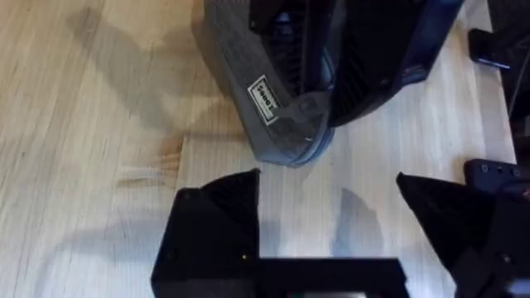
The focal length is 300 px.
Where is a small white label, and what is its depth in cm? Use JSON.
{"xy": [262, 94], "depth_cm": 23.8}
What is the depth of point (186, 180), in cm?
25.8
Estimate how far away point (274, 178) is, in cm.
27.4
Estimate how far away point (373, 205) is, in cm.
28.8
